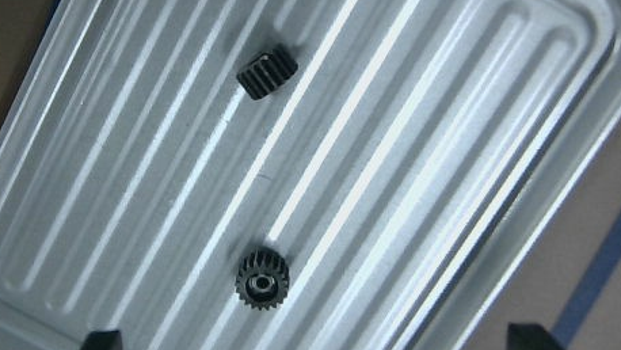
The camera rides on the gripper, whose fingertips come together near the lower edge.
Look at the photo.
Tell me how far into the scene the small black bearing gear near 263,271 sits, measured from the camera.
25 cm

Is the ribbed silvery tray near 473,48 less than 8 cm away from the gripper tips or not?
no

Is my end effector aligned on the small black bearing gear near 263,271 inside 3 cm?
yes

